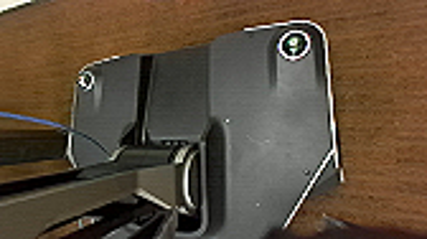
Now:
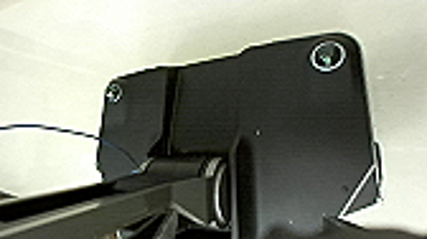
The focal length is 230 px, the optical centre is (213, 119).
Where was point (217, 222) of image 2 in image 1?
[186, 207]
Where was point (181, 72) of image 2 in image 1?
[156, 59]
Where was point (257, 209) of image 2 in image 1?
[226, 193]
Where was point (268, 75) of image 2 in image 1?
[238, 62]
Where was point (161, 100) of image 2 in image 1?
[134, 87]
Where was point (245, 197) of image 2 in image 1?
[214, 181]
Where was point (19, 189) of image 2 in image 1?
out of view
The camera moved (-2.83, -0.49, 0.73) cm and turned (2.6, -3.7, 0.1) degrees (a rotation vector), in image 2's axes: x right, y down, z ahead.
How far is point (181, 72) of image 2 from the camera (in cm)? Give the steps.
Same point in image 1: (156, 59)
Lens distortion: small
Corrected for the turn = (156, 59) rotated by (-2.6, 3.7, -0.1) degrees = (172, 71)
Parallax in x = 172 − 181 = -9 px, too small to triangulate
Depth ≈ 62.5 cm
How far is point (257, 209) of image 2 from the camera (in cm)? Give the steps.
Same point in image 1: (226, 193)
Lens distortion: small
Corrected for the turn = (226, 193) rotated by (-2.6, 3.7, -0.1) degrees = (241, 205)
Parallax in x = 241 − 257 = -16 px
Pixels from centre = 241 − 213 = 28 px
Depth = (focal length × move right − pixels from centre × move ahead) ÷ parallax = (230 × (-2.83) − 28 × 0.73) ÷ (-16) = (-650.9 − 20.44) ÷ (-16) = -671.34 ÷ (-16) = 42.0 cm
